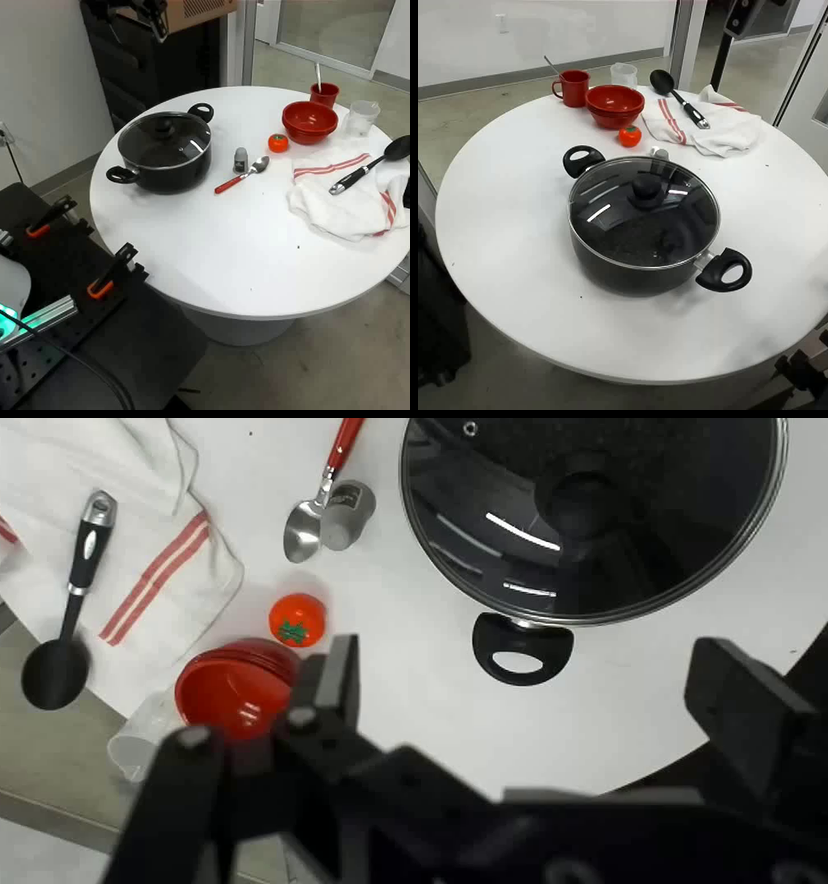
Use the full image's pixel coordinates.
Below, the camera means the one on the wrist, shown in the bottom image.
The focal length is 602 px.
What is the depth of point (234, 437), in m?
0.561
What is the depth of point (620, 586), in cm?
47.2
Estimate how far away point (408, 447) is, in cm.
42.7
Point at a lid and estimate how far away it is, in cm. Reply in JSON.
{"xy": [646, 432], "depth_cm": 47.1}
